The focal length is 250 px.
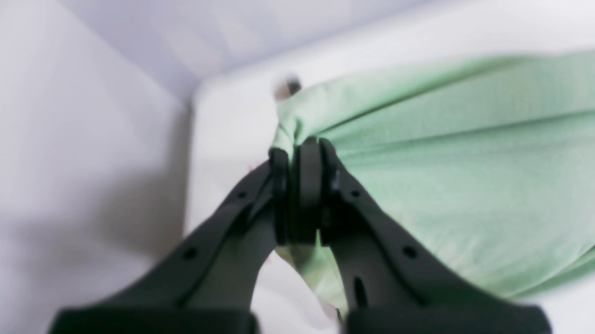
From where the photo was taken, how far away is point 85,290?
403mm

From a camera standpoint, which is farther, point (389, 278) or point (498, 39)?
point (498, 39)

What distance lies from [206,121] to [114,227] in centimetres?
28.4

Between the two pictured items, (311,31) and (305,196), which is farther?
(311,31)

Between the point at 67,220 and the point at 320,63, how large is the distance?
525 mm

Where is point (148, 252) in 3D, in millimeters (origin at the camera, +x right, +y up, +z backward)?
(-311, -167, -508)

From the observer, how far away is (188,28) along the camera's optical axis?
509mm

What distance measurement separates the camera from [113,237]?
1.489 ft

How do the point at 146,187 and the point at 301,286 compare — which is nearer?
the point at 301,286

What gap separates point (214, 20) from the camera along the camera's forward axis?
0.51m

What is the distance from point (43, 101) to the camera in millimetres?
392

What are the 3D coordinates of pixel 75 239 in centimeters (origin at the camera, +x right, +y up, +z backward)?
(-36.6, -11.3, -40.1)

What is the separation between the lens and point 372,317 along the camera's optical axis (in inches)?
1.62

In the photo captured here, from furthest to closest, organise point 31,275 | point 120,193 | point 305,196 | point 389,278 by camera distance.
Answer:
point 120,193 > point 31,275 > point 305,196 > point 389,278

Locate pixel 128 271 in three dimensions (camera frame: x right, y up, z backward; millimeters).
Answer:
(-325, -191, -469)

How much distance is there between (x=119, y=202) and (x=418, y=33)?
0.64 m

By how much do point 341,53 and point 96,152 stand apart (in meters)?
0.50

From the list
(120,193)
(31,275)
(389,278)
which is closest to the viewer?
(389,278)

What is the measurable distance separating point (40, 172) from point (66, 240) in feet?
0.36

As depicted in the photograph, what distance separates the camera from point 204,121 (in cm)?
60.1

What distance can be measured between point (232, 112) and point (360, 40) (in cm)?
31.1

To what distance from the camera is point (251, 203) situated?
0.08 m

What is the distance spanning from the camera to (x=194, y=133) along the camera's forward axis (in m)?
0.60
